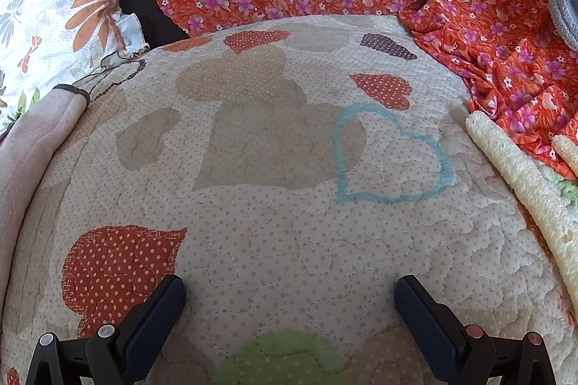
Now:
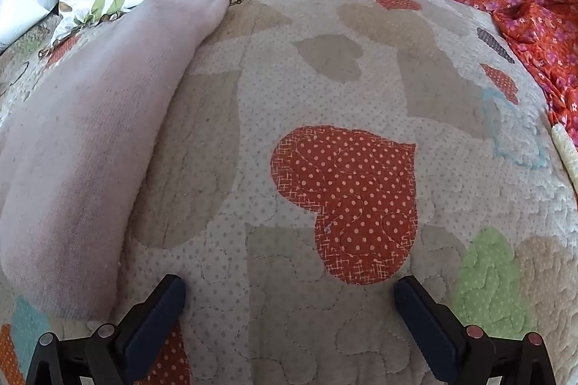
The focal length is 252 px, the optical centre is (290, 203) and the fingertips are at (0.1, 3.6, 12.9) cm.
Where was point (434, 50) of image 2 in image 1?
[275, 84]
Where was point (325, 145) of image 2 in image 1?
[97, 249]
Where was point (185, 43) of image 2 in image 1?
[28, 166]
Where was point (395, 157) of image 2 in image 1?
[155, 252]
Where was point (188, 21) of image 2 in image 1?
[33, 142]
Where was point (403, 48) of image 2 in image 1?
[230, 98]
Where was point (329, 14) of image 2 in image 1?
[168, 84]
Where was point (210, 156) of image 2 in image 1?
[37, 265]
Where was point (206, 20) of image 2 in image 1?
[55, 131]
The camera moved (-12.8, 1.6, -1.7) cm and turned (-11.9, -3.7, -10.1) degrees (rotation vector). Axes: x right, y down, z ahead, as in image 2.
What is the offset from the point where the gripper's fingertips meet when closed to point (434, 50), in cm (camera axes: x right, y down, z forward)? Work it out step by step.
Match in image 1: (275, 84)
Lens distortion: too large to triangulate
Depth ~ 19.5 cm
Right of the camera ~ 15.0 cm
Down from the camera ~ -15.9 cm
From the fingertips = (right, down, depth) - fingertips = (15.0, -15.9, 19.5) - (0.1, 3.6, 12.9) = (14.9, -19.5, 6.6) cm
If I closed now, would that point be between the fingertips? no
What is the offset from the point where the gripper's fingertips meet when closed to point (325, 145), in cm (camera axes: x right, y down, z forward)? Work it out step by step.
Match in image 1: (97, 249)
Lens distortion: too large to triangulate
Depth ~ 14.2 cm
Right of the camera = (x - centre x) * depth / focal length = (325 - 290) * 14.2 / 252 = 2.0 cm
Down from the camera = (y - centre y) * depth / focal length = (145 - 203) * 14.2 / 252 = -3.3 cm
From the fingertips = (right, down, depth) - fingertips = (2.0, -3.3, 14.2) - (0.1, 3.6, 12.9) = (1.9, -6.9, 1.3) cm
If I closed now, would that point be between the fingertips? no
